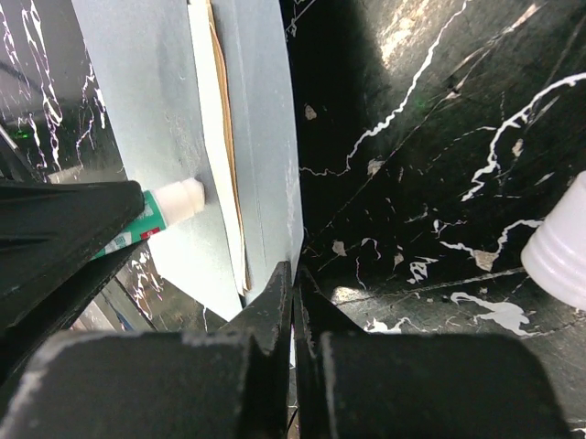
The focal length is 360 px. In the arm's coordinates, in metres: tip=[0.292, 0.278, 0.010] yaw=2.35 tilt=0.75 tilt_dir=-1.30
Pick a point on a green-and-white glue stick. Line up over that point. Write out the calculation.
Green-and-white glue stick: pixel (171, 203)
Spot straight below the gripper: (297, 266)
Gap right in the picture ~ -0.053 m
Gap up in the picture ~ 0.022 m
Picture right, in the arm's axes = (cos(yaw), sin(yaw)) = (cos(2.35), sin(2.35)) = (-0.703, 0.711)
Picture up, in the arm's axes = (-sin(yaw), cos(yaw)) = (-0.711, -0.703)
Move = gap right * picture right + gap up * picture up = -0.053 * (-0.703, 0.711) + 0.022 * (-0.711, -0.703) = (0.022, -0.053) m
Goal = tip + move = (0.292, 0.278) + (0.022, -0.053) = (0.314, 0.225) m
Distance to move = sqrt(0.022**2 + (-0.053)**2) = 0.057 m
Already lined up (within 0.02 m)? 0.057 >= 0.02, so no
